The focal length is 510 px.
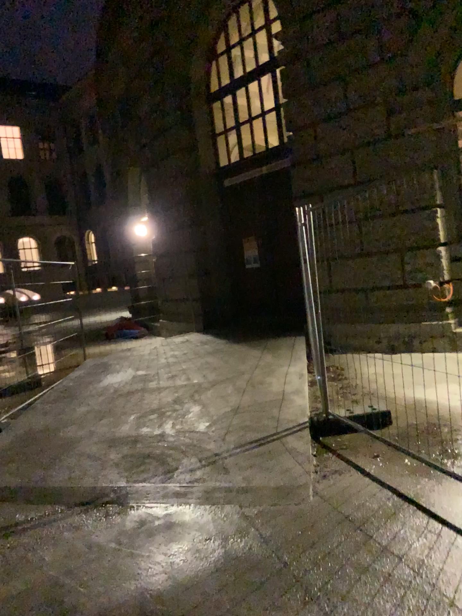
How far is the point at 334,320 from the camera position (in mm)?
4223

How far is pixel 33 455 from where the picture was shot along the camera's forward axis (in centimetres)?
443

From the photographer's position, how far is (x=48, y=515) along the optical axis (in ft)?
10.8

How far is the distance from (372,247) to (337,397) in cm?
149

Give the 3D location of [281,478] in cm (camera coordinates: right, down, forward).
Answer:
(35, 121, 350)

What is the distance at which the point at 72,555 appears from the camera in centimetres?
278

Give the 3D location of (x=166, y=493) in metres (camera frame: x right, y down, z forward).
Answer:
(-0.43, 1.29, 3.45)

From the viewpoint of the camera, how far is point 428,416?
317 cm

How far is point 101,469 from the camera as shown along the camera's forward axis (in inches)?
156

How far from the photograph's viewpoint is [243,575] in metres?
2.44

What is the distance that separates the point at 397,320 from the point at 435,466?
36.8 inches

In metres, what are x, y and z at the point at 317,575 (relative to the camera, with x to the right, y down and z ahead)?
(0.41, 1.27, 2.38)

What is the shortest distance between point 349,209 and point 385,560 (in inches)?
92.7

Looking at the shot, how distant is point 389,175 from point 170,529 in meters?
2.52

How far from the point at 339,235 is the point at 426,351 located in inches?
48.9

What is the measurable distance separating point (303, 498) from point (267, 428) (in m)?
1.24

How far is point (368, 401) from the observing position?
381cm

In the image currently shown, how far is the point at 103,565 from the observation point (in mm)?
2654
